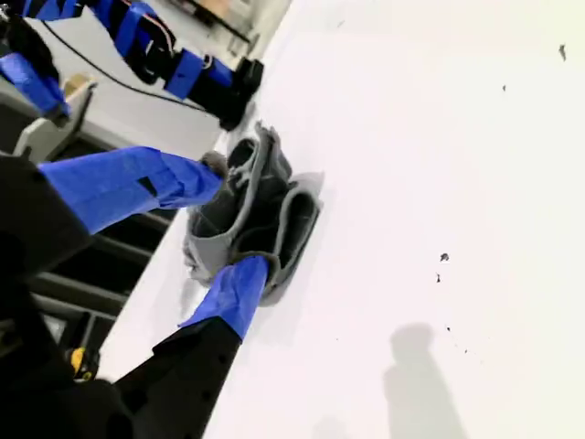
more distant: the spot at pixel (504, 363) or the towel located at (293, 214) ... the towel located at (293, 214)
